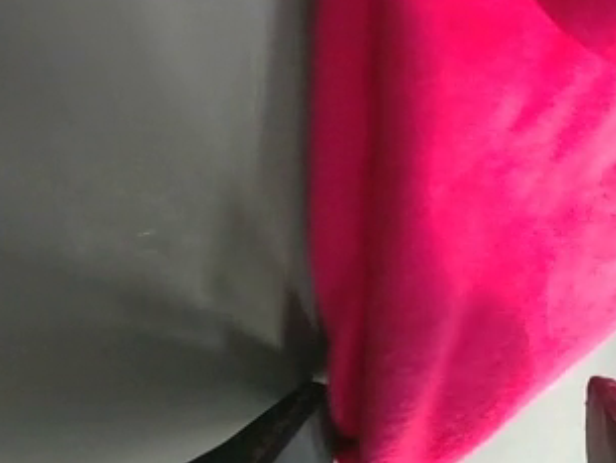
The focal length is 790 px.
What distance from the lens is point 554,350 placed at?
0.16 meters

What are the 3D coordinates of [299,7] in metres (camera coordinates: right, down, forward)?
(-0.001, -0.025, 0.094)

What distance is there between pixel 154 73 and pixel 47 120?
1.2 centimetres

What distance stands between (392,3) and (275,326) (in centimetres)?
5.9

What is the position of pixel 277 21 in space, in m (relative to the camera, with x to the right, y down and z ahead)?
(-0.003, -0.023, 0.093)

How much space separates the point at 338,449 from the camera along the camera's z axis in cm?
14.4

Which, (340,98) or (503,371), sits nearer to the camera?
(340,98)

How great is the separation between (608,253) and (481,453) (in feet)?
0.39

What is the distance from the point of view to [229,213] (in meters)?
0.11

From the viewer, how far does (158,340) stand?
114 millimetres

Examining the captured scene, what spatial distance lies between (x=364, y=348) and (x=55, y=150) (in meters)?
0.06

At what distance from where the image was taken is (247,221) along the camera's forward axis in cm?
11.0

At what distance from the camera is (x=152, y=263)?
0.10m

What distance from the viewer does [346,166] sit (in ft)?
0.35

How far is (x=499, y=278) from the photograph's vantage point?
13.3 centimetres

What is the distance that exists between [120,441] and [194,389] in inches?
0.52

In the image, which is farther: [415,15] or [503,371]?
[503,371]

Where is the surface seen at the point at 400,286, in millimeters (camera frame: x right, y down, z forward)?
(14, 8, 116)

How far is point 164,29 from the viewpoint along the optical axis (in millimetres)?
85

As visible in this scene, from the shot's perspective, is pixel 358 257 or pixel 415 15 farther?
pixel 358 257

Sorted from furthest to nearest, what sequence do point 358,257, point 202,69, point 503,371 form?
point 503,371
point 358,257
point 202,69

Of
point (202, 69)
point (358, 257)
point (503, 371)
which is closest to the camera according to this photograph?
point (202, 69)

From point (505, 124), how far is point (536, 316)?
5.0cm
